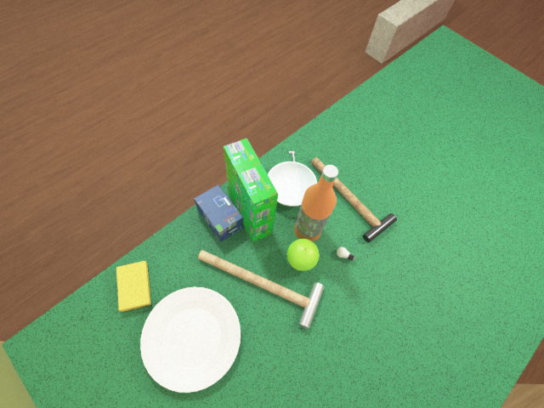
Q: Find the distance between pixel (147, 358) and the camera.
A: ~752 mm.
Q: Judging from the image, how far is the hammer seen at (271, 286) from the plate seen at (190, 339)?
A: ~225 mm.
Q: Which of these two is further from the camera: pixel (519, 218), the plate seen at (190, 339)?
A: Pixel (519, 218).
